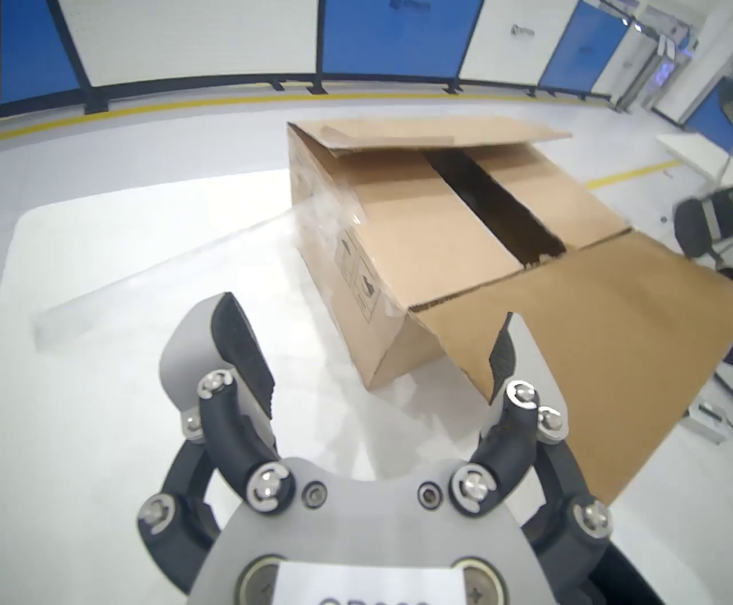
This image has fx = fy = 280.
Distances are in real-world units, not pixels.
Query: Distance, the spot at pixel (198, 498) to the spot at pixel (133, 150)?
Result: 199.4 centimetres
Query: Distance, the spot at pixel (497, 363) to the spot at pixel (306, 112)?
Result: 227.0 centimetres
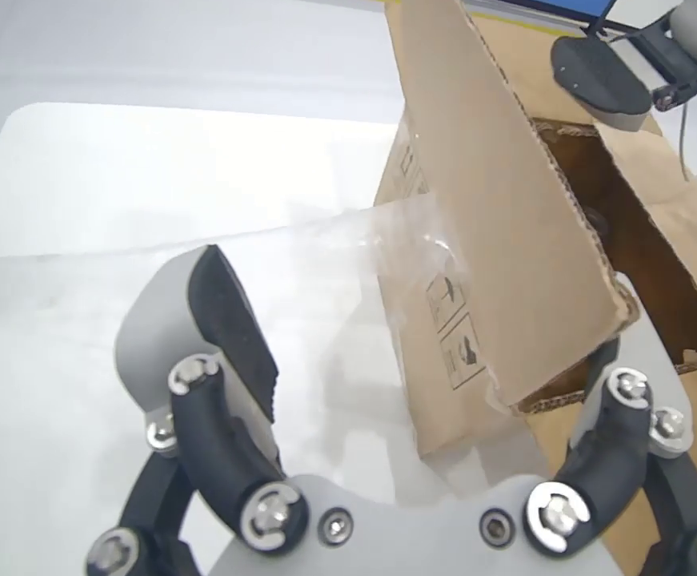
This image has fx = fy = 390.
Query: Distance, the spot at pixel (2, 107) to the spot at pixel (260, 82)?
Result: 77.9 centimetres
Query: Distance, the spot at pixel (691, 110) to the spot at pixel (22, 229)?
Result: 325.9 centimetres
